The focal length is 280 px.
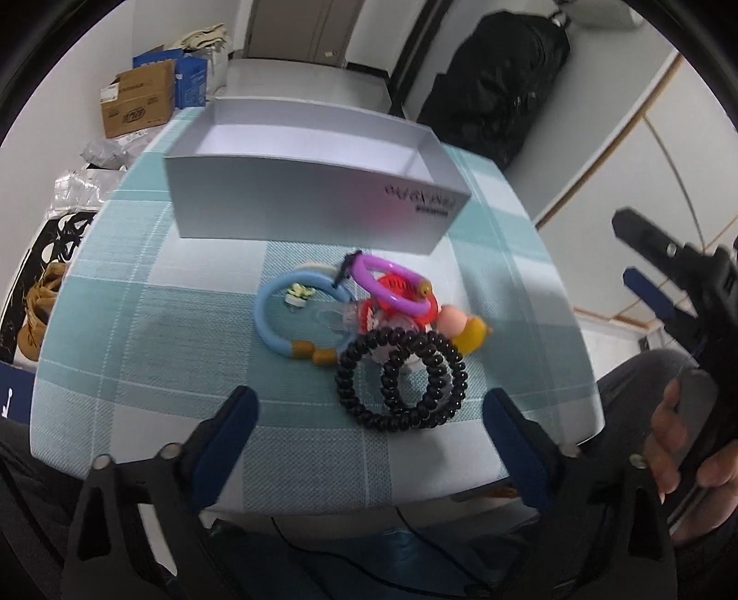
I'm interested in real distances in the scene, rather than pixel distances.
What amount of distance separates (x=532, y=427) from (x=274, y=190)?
0.157 metres

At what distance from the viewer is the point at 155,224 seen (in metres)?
0.149

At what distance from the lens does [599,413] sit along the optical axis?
187 millimetres

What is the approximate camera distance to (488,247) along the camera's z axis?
238 mm

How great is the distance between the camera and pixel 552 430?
16.4 centimetres

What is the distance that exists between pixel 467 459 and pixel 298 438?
9.3cm

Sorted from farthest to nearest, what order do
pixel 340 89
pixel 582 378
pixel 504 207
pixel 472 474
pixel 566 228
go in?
1. pixel 340 89
2. pixel 566 228
3. pixel 504 207
4. pixel 582 378
5. pixel 472 474

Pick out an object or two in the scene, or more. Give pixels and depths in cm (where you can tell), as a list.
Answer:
- pink-and-yellow charm [466, 327]: 15.7 cm
- open grey box [318, 194]: 14.4 cm
- table [138, 333]: 11.7 cm
- light blue bangle [276, 318]
- black beaded bracelet [401, 378]
- purple bangle [387, 286]

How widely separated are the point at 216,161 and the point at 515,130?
0.519 metres

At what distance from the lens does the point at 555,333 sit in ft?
0.695

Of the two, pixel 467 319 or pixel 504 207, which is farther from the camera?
pixel 504 207

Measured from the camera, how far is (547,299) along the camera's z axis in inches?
9.09

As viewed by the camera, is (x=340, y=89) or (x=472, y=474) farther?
(x=340, y=89)

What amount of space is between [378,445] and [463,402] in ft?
0.192

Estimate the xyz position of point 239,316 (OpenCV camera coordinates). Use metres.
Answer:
(-0.069, 0.001, 0.142)

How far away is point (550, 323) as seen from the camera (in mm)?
216

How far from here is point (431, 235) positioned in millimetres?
186

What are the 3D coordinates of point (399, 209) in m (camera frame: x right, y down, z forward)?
(0.018, -0.063, 0.161)
